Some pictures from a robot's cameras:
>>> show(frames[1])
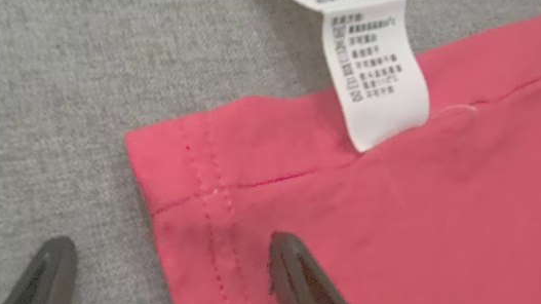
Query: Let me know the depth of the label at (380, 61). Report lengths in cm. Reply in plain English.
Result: Its depth is about 13.0 centimeters.
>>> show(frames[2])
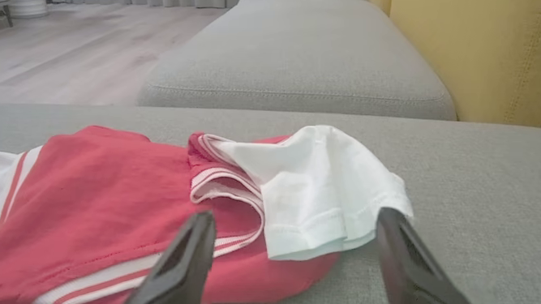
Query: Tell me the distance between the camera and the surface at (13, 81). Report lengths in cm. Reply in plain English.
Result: The camera is 181.4 centimeters from the surface at (13, 81).
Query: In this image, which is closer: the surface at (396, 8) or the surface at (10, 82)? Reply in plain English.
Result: It looks like the surface at (396, 8) is nearer.
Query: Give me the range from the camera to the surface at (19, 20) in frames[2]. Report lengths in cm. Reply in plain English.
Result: That's 313.8 centimeters.
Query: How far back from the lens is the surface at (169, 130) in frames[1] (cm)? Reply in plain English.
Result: Around 10.9 centimeters.
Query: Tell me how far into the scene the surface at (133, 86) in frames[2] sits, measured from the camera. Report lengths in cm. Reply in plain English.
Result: About 176.7 centimeters.
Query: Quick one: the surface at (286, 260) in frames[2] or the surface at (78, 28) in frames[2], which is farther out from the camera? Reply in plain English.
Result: The surface at (78, 28) in frames[2], by depth.
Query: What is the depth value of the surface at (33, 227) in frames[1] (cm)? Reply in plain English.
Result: It's 9.1 centimeters away.
